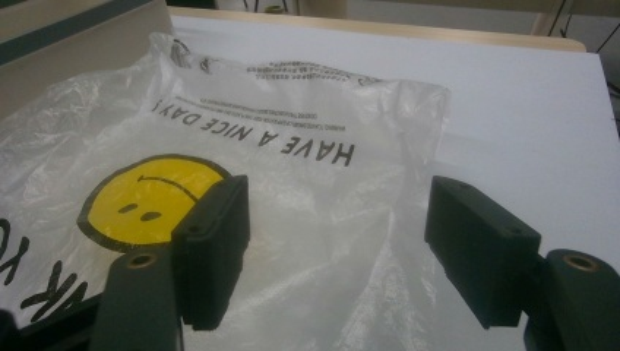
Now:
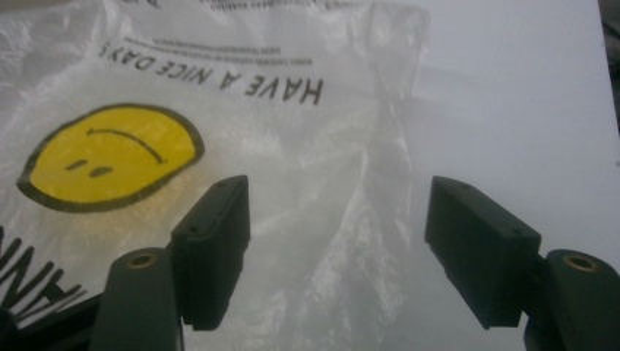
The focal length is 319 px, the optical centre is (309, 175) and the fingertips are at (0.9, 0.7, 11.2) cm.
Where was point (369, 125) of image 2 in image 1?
[396, 187]
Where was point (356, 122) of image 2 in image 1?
[384, 184]
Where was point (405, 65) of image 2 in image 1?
[429, 134]
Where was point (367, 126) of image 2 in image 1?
[394, 189]
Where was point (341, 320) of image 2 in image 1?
out of view
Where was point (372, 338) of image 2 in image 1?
out of view
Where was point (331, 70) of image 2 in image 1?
[362, 137]
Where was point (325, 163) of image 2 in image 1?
[355, 220]
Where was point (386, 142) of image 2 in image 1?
[412, 204]
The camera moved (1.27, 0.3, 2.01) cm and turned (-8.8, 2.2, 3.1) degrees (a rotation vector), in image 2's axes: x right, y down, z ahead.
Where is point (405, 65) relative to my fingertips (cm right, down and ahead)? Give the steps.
Same point in image 1: (429, 134)
Lens distortion: small, but there's too little parallax to triangulate reliably
Depth: about 23.0 cm
Right of the camera = (x - centre x) * depth / focal length = (405 - 309) * 23.0 / 319 = 6.9 cm
Down from the camera = (y - centre y) * depth / focal length = (65 - 175) * 23.0 / 319 = -7.9 cm
From the fingertips = (right, down, depth) - fingertips = (6.9, -7.9, 23.0) - (0.9, 0.7, 11.2) = (6.0, -8.6, 11.8) cm
Between the fingers? no
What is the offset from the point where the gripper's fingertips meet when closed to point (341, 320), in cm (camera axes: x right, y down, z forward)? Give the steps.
Same point in image 1: out of view, so can't triangulate
Depth: about 14.0 cm
Right of the camera = (x - centre x) * depth / focal length = (341 - 309) * 14.0 / 319 = 1.4 cm
Down from the camera = (y - centre y) * depth / focal length = (320 - 175) * 14.0 / 319 = 6.4 cm
From the fingertips = (right, down, depth) - fingertips = (1.4, 6.4, 14.0) - (0.9, 0.7, 11.2) = (0.5, 5.7, 2.8) cm
Between the fingers? no
